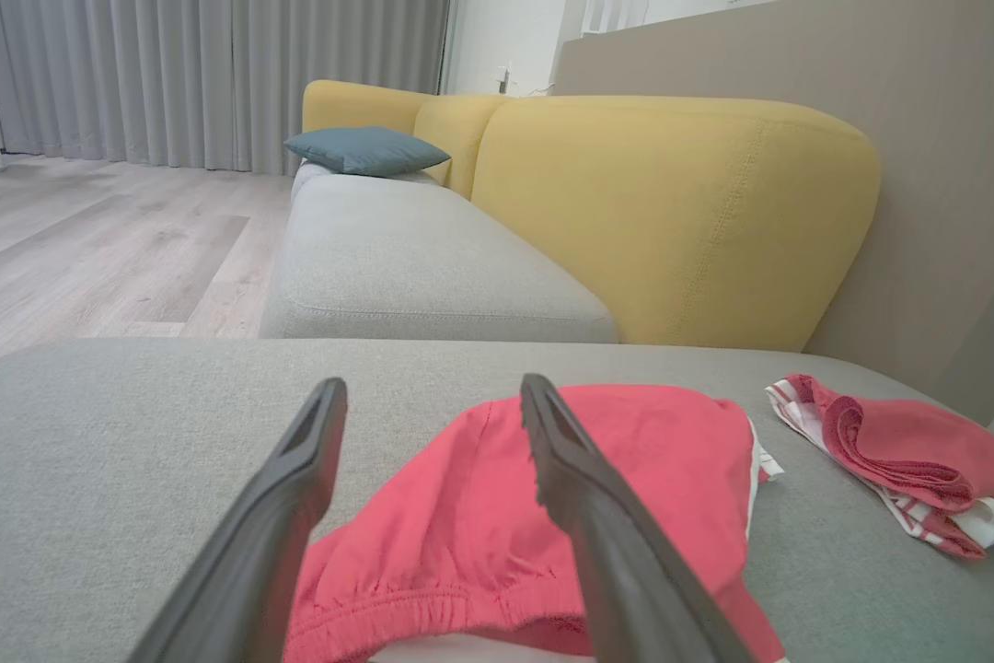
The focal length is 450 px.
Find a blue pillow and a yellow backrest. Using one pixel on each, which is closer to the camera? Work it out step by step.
Blue pillow: at (354, 150), depth ≈ 157.5 cm
Yellow backrest: at (694, 201), depth ≈ 64.6 cm
Depths: 64.6 < 157.5
Answer: yellow backrest
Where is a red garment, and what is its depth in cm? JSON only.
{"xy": [449, 560], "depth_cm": 20.0}
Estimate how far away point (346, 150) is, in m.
1.57
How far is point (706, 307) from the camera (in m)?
0.67
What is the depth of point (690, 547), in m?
0.22
